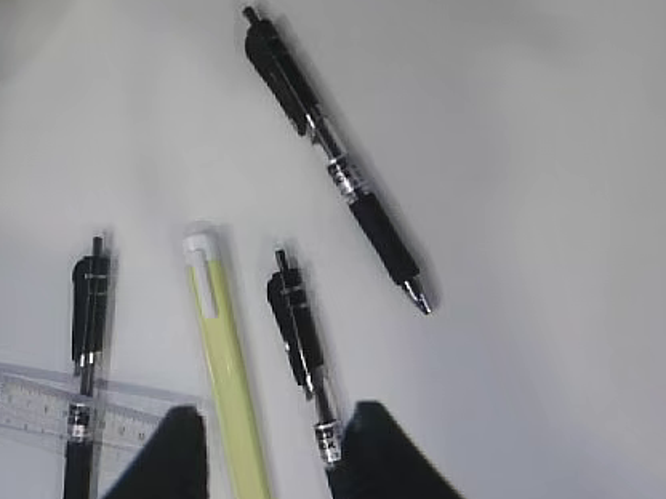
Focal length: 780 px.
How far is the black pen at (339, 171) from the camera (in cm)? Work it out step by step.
Real span ≈ 14.6 cm
Edge pixels: (243, 12), (424, 312)
Span in the image = √((424 - 243)² + (312 - 12)²) = 350 px
Distance from the camera = focal length × real span / span in the image = 780 × 14.6 / 350 = 32.5 cm
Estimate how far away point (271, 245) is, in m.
0.34
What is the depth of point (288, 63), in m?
0.32
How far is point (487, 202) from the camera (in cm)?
31.3
